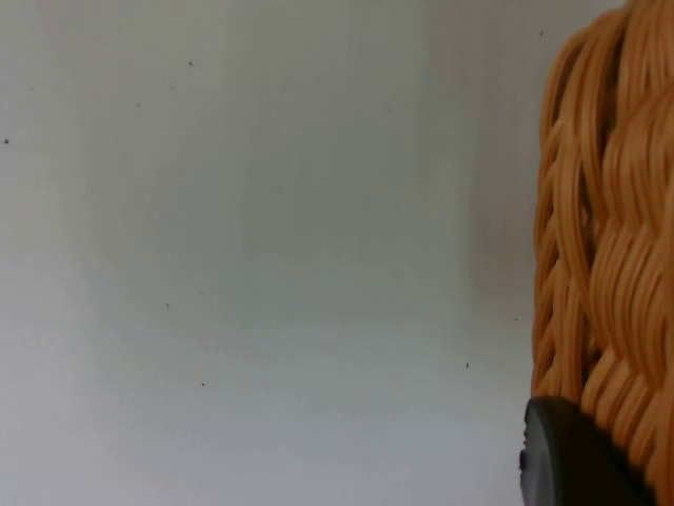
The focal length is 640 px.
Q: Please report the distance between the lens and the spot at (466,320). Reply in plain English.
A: The camera's distance to the spot at (466,320) comes out to 26.5 cm.
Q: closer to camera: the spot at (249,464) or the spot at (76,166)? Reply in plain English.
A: In this photo, of the spot at (249,464) and the spot at (76,166), the one closer to the camera is the spot at (76,166).
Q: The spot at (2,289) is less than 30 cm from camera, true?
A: Yep
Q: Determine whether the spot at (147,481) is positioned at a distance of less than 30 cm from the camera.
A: Yep
